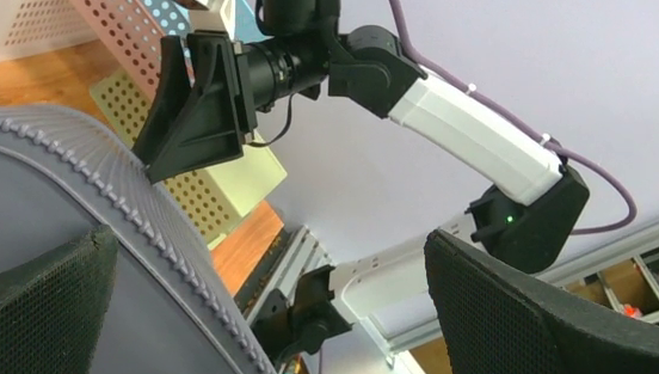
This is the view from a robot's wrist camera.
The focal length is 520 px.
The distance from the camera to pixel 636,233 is 35.2 in.
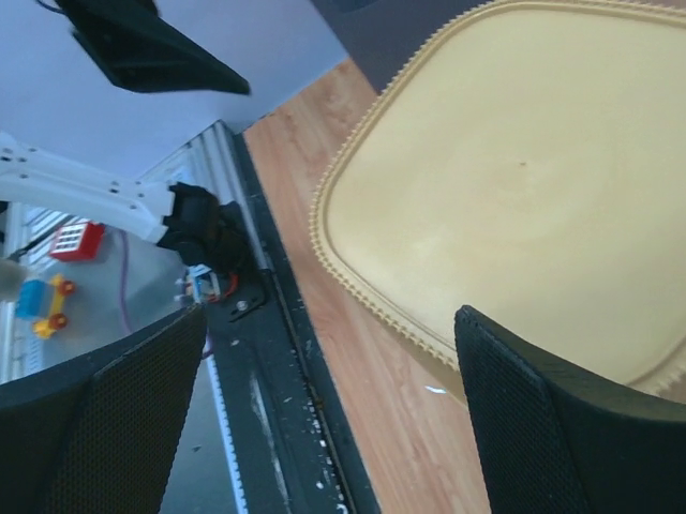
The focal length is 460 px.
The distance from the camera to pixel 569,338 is 7.1 in.
